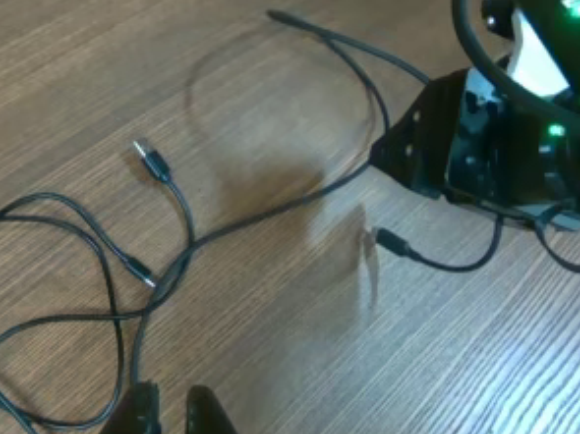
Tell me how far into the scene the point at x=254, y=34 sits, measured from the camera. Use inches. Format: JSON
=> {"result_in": 19.5}
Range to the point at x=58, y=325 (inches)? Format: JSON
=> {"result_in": 14.2}
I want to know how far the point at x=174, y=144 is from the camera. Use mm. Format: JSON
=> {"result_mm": 434}
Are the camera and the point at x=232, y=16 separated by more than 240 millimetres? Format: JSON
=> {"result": true}
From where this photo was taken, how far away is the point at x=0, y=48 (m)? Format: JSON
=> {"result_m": 0.397}
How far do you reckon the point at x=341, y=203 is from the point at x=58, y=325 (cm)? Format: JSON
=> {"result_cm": 22.2}
